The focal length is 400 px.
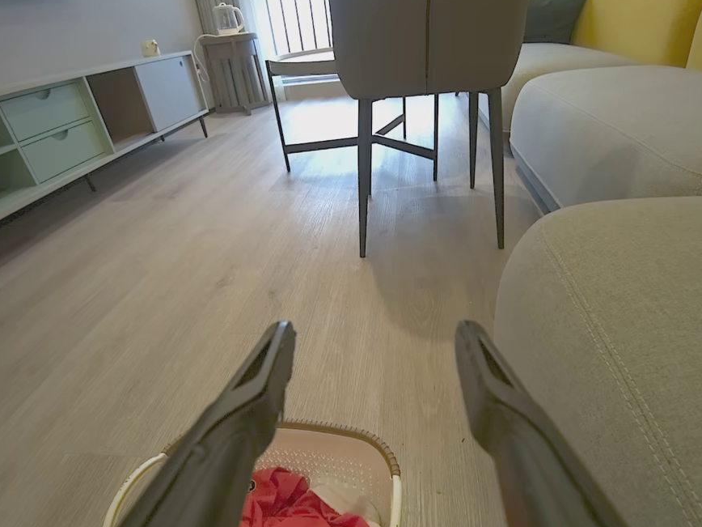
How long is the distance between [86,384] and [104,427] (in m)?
0.156

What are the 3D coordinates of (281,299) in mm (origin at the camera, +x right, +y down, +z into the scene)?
(-172, 89, 1011)

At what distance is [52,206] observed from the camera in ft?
6.323

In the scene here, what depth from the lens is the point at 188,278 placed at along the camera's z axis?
46.14 inches

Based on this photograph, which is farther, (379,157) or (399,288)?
(379,157)

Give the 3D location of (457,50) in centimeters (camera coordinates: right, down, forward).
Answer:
(23.2, -46.5, 85.9)

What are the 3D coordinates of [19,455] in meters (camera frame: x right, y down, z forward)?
(-0.583, 0.337, 0.707)

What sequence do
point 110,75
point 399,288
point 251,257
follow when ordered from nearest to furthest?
point 399,288 → point 251,257 → point 110,75

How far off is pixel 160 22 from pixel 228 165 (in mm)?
1346

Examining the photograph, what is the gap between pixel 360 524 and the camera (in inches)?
18.56

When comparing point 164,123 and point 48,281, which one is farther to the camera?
point 164,123

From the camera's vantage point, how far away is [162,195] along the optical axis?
6.016 ft

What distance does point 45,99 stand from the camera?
5.116 ft

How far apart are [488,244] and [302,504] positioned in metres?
0.827

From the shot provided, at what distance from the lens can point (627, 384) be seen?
273 mm

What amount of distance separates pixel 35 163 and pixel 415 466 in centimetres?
171.6

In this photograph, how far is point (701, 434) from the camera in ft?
0.729

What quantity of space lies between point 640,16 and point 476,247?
148.3cm

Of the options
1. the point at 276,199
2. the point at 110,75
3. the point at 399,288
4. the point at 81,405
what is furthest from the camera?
the point at 110,75

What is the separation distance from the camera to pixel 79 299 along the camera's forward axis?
1154 millimetres

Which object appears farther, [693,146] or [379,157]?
[379,157]

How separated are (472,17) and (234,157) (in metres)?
1.673

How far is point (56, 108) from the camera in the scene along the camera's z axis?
63.12 inches
